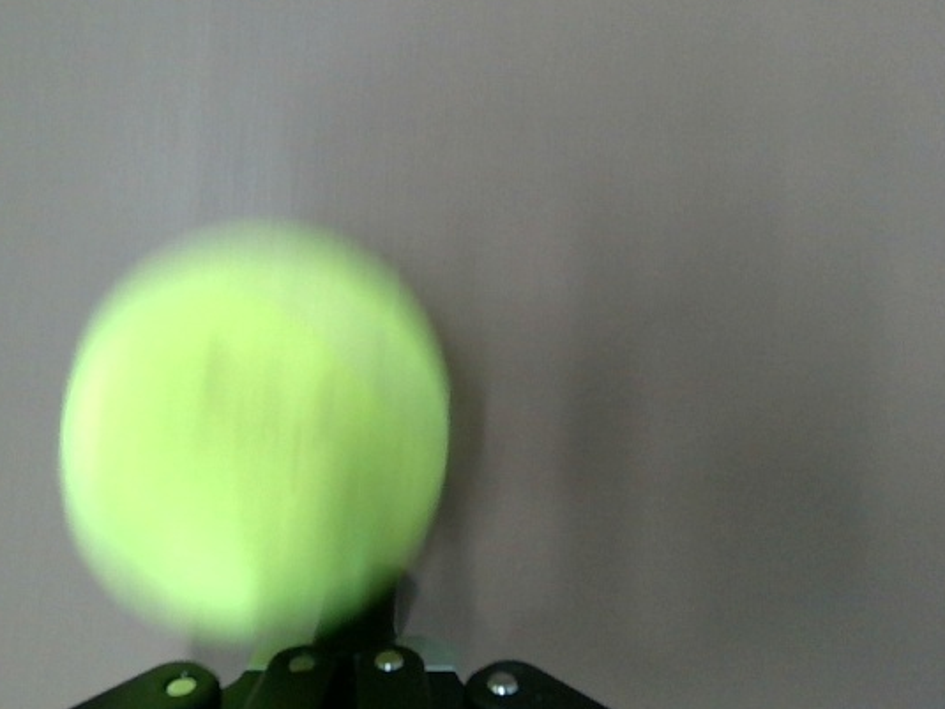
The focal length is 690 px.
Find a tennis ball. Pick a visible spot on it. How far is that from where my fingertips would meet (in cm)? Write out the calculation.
Where the fingertips would meet: at (361, 608), depth: about 16.4 cm
Tennis ball: at (255, 416), depth: about 12.7 cm
Ahead = object depth - fingertip depth = 12.7 - 16.4 = -3.7 cm
Right of the fingertips: about -1.7 cm
Down from the fingertips: about -5.0 cm
Distance = sqrt(ahead^2 + right^2 + down^2) = sqrt((-3.7)^2 + (-1.7)^2 + (-5.0)^2) = 6.4 cm
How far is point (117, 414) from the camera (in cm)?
12.8
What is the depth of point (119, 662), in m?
0.145
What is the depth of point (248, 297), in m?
0.131
